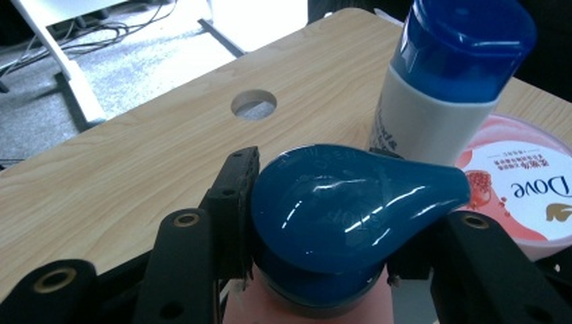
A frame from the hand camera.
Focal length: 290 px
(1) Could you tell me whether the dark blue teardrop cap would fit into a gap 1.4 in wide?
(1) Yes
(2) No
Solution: (2) No
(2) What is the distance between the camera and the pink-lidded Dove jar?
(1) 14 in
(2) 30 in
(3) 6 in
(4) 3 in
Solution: (3) 6 in
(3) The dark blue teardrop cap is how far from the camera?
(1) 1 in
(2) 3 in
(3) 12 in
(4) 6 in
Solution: (2) 3 in
